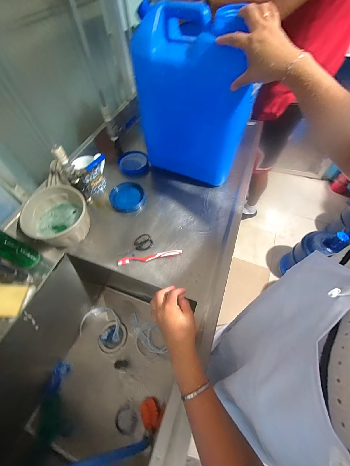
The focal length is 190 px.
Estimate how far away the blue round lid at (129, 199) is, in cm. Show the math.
Edge pixels: (109, 197), (145, 197)
True span parallel to the image plane ≈ 12.9 cm
Span in pixels = 145 - 109 = 36 px
Distance from the camera = focal length × true span / span in pixels = 190 × 12.9 / 36 = 68.1 cm
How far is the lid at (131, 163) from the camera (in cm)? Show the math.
Edge pixels: (117, 163), (148, 163)
True span parallel to the image plane ≈ 12.5 cm
Span in pixels = 148 - 117 = 31 px
Distance from the camera = focal length × true span / span in pixels = 190 × 12.5 / 31 = 76.6 cm
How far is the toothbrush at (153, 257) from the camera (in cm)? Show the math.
Edge pixels: (117, 261), (182, 252)
True span parallel to the image plane ≈ 19.3 cm
Span in pixels = √((182 - 117)² + (261 - 252)²) = 66 px
Distance from the camera = focal length × true span / span in pixels = 190 × 19.3 / 66 = 55.6 cm
